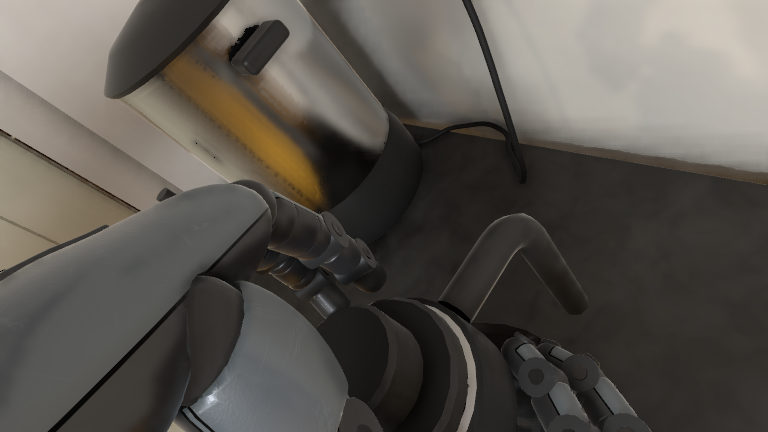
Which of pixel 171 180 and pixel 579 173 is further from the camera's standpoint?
pixel 171 180

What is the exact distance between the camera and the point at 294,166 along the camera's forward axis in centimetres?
44.5

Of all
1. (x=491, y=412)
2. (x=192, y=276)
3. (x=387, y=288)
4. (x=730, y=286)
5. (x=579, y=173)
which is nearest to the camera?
(x=192, y=276)

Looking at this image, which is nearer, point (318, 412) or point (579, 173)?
point (318, 412)

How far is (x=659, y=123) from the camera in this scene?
37.3 centimetres

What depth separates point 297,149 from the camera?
0.434 meters

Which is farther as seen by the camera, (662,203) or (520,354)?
(662,203)

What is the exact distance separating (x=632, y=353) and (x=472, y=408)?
229mm

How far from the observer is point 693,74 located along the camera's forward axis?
0.314 meters

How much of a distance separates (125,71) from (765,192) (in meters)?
0.516

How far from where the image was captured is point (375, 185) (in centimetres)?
49.7

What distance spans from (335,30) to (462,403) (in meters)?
0.518

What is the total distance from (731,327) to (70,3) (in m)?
0.811

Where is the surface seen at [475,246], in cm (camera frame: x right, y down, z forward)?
(4.4, 1.5, 20.9)

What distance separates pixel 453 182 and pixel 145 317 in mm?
468

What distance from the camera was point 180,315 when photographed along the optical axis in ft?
0.242

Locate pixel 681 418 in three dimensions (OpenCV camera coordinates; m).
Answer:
(0.196, 0.133, 0.288)

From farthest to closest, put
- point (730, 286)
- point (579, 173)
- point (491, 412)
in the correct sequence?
1. point (579, 173)
2. point (730, 286)
3. point (491, 412)

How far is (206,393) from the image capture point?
0.078m

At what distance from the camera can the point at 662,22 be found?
0.294 meters

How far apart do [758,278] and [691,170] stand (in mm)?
129

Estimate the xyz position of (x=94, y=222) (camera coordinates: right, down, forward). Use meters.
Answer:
(-0.502, 0.011, 0.760)

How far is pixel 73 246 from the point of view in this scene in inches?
3.06
